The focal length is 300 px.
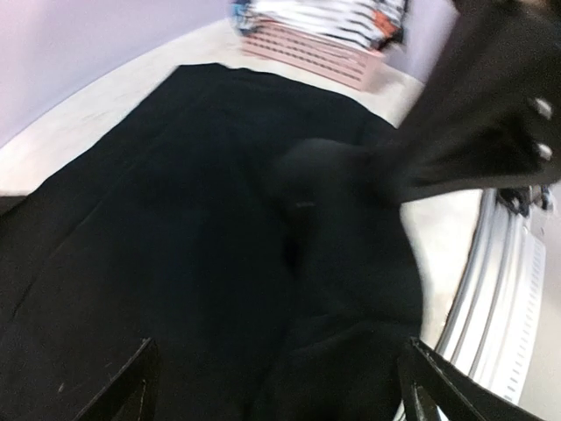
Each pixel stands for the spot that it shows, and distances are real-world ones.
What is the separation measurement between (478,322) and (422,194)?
28.2 cm

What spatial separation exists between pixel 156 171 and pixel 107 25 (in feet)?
1.25

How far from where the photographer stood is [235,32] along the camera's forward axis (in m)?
0.62

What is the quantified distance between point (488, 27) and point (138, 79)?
0.57m

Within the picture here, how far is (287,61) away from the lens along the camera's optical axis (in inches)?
21.00

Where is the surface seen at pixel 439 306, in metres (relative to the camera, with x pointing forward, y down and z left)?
(0.281, 0.110, -0.176)

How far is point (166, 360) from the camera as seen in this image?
0.753ft

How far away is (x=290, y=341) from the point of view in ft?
0.82

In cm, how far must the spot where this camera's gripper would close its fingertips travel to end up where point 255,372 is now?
16.8

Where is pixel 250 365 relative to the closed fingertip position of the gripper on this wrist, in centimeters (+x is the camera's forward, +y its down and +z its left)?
(14.2, 8.7, 2.5)

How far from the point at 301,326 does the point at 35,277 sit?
0.975 feet

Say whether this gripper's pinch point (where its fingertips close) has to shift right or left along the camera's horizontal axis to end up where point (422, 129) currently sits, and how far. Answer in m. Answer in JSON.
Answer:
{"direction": "right", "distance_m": 0.042}

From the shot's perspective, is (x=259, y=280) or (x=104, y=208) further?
(x=104, y=208)

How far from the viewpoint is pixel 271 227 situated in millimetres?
319

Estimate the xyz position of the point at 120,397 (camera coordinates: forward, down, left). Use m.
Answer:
(0.064, 0.054, 0.045)

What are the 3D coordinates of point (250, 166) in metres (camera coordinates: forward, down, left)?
(0.368, -0.049, 0.035)

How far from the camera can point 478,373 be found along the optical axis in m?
0.23

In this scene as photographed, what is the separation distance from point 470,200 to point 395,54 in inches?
15.74

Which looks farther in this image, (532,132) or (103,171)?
(103,171)

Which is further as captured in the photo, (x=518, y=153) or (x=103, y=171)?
(x=103, y=171)

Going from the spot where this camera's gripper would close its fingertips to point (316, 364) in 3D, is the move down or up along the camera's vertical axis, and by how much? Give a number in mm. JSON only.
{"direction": "down", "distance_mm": 84}

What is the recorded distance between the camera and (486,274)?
30.5 centimetres

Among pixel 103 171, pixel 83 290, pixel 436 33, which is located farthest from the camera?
pixel 436 33

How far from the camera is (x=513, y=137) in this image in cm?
8.0

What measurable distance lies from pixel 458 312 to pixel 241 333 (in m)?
0.24

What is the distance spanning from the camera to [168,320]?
25.1 centimetres

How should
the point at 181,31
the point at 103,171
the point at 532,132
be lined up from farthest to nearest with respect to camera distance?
the point at 181,31 → the point at 103,171 → the point at 532,132
